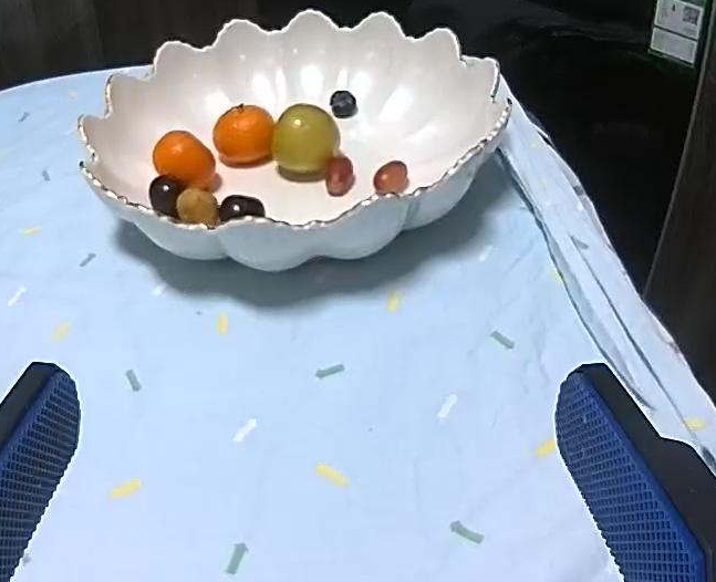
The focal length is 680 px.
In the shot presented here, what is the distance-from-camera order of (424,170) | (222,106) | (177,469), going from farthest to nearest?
(222,106) > (424,170) > (177,469)

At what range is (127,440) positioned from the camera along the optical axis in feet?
1.028

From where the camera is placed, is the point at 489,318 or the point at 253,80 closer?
the point at 489,318

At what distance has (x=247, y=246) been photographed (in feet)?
1.119

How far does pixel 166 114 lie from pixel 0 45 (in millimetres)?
337

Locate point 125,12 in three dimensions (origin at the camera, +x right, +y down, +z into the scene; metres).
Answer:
(-0.286, -0.337, 0.755)

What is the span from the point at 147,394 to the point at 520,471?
185 millimetres

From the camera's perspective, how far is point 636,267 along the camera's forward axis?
0.644 meters

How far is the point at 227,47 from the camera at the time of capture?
1.703 feet

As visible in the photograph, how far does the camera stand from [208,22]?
33.62 inches

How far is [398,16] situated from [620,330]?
47.3 cm

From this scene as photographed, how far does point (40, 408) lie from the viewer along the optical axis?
3.79 inches

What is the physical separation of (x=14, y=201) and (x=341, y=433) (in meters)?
0.315

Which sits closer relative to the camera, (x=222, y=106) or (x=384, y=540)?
(x=384, y=540)

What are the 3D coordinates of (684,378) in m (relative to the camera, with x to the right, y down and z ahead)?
(0.162, 0.049, 0.313)

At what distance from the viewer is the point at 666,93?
1.694 feet

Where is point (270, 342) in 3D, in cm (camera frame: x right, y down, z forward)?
(-4.6, 2.8, 36.1)

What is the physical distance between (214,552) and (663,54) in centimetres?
48.8

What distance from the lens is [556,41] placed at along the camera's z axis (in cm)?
57.1

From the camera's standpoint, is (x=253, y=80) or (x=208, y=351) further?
(x=253, y=80)

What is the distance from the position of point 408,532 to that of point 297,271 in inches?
7.03

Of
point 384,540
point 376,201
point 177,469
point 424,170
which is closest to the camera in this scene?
point 384,540

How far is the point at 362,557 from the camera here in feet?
0.874
